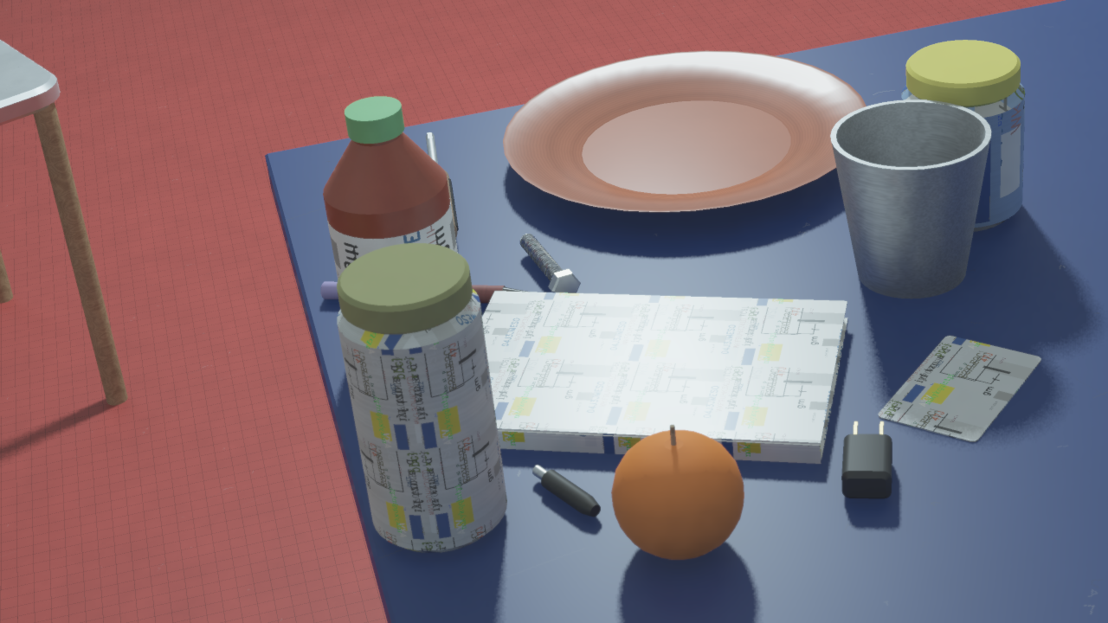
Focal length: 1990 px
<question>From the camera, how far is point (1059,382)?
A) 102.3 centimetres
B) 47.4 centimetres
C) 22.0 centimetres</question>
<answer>A</answer>
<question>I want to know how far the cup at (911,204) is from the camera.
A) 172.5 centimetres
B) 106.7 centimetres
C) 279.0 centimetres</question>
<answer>B</answer>
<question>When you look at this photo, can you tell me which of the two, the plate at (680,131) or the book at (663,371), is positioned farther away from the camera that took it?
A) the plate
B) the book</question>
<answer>A</answer>
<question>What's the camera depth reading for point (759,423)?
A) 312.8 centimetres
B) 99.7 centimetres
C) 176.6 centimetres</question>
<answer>B</answer>
